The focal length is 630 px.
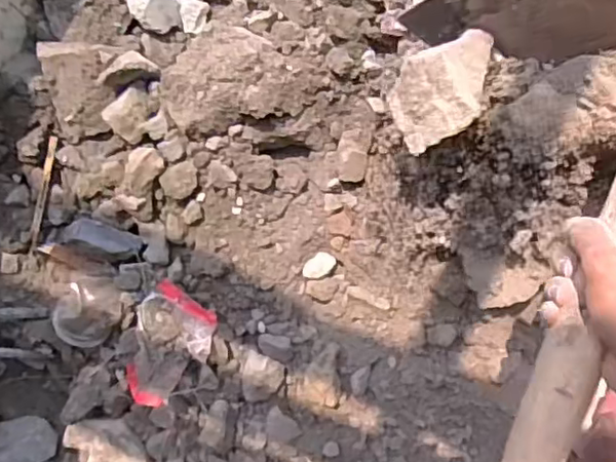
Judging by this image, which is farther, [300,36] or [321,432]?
[321,432]

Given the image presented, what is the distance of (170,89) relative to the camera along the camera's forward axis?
71.4cm

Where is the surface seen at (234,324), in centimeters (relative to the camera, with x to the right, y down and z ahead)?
(-9.0, 11.5, 77.1)

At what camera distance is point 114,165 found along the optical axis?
0.788 meters

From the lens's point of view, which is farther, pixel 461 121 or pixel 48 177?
pixel 48 177

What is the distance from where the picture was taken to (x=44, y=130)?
78.2cm

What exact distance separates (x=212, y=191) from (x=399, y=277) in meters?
0.241

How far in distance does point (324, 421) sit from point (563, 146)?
466 mm

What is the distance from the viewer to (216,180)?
0.732 m

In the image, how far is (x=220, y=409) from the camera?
2.461 ft

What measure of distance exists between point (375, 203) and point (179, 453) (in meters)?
0.393

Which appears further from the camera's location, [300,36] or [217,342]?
[217,342]

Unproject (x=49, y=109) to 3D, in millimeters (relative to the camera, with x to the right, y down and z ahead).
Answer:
(-316, -149, 776)

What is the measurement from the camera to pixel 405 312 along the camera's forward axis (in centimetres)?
73.0

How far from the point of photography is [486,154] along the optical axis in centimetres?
54.7

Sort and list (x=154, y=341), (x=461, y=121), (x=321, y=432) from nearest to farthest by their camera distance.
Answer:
(x=461, y=121) < (x=154, y=341) < (x=321, y=432)

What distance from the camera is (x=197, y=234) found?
2.465ft

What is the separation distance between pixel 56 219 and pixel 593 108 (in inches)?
24.67

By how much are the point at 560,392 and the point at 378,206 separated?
353 mm

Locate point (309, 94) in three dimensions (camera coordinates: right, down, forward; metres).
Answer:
(0.002, -0.148, 0.680)

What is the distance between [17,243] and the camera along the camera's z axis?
80.8 centimetres

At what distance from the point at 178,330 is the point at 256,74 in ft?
1.014

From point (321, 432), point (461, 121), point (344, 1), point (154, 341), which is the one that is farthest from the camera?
point (321, 432)
